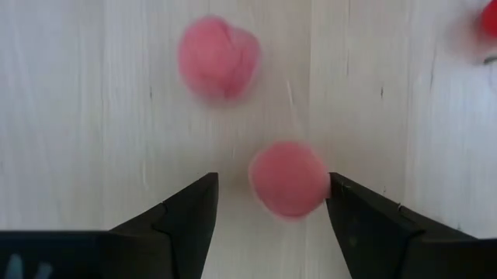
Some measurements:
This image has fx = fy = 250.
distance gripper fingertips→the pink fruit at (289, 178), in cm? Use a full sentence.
The pink fruit at (289, 178) is located 1.2 centimetres from the end effector's fingertips.

